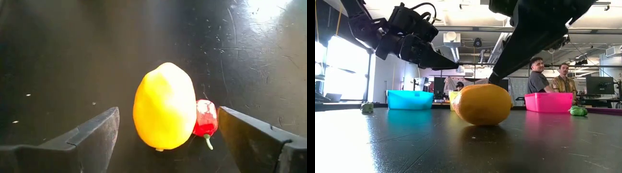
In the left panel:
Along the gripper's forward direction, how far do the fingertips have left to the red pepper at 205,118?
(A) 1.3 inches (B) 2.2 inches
(A) 1.3 inches

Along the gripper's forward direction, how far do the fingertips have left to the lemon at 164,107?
0.6 inches

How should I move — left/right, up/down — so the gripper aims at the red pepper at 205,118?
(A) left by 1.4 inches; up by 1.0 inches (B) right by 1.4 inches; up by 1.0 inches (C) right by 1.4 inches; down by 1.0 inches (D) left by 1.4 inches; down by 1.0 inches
(C) right by 1.4 inches; down by 1.0 inches

